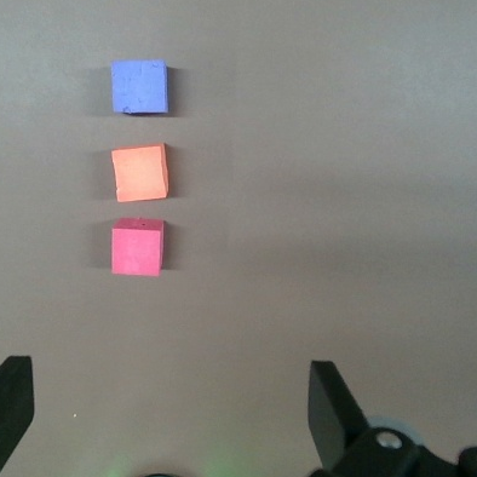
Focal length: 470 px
What's the sideways correction so the jaws line up with the orange block at (139, 165), in metres? Left by 0.064m.
How far must the end effector move forward until its tips are level with the orange block at (139, 165), in metres? Approximately 0.410m.
How much up-down offset separates the orange block at (139, 165) from the TCP's approach line in the tool frame, in metres? Up by 0.080m.
